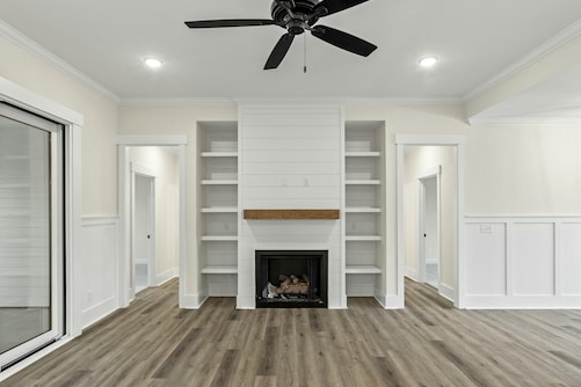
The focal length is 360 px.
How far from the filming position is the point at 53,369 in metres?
2.75

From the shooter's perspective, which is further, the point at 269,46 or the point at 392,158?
the point at 392,158

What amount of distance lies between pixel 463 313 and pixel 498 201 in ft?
4.93

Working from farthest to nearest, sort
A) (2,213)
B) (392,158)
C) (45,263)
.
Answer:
(392,158) > (45,263) > (2,213)

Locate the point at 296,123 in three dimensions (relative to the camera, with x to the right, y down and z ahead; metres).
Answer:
(0.07, -0.91, 4.73)

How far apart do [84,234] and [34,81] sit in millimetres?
1568

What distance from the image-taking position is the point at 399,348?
3.21 metres

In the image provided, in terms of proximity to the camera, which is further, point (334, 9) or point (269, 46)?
point (269, 46)

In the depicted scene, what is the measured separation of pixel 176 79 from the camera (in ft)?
13.1

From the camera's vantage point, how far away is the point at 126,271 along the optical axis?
461 cm

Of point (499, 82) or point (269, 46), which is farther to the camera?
point (499, 82)

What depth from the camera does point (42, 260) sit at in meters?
3.30

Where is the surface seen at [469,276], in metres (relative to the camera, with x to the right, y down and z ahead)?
(2.29, 1.07, 4.56)

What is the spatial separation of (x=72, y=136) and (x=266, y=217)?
7.51ft

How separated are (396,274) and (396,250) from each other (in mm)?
303

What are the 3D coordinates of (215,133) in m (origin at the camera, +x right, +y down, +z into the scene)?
(-1.12, -0.87, 5.31)

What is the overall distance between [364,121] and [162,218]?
390 cm

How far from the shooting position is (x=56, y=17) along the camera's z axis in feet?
8.98

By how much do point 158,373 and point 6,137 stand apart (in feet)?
7.41

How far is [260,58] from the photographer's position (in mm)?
3461

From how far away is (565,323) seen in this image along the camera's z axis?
3.90 metres

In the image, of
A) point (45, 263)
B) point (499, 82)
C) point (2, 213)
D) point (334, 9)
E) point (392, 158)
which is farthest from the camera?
point (392, 158)

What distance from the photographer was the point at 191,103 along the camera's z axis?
4.72m
